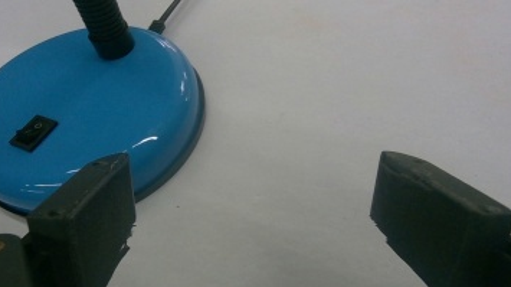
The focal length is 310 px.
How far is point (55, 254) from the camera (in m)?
0.07
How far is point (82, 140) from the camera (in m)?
0.16
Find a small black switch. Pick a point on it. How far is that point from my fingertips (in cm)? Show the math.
Where the fingertips would meet: pixel (256, 191), depth ≈ 11.2 cm
Small black switch: pixel (30, 134), depth ≈ 16.0 cm
Ahead = object depth - fingertip depth = 16.0 - 11.2 = 4.8 cm
Right of the fingertips ≈ -11.2 cm
Down from the fingertips ≈ -2.6 cm
Straight-line distance = √(ahead² + right² + down²) = √(4.8² + (-11.2)² + (-2.6)²) = 12.5 cm
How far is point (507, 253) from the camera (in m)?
0.07
